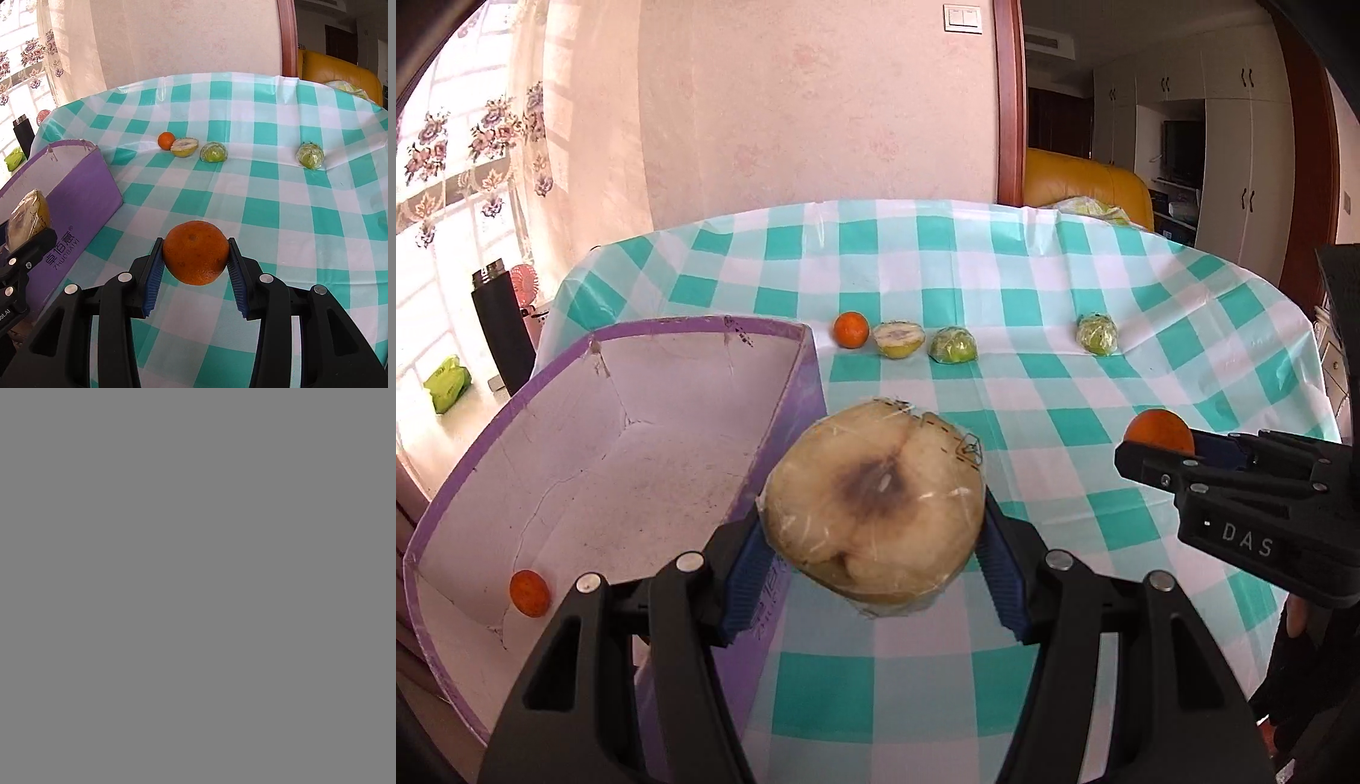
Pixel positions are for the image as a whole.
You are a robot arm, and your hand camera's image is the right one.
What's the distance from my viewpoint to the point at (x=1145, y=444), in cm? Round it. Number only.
14
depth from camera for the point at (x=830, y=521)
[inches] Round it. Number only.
4
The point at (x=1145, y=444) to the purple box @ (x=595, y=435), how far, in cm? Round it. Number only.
44
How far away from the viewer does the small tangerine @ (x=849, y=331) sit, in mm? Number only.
446
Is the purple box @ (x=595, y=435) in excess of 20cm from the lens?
yes
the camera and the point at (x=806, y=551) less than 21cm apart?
yes
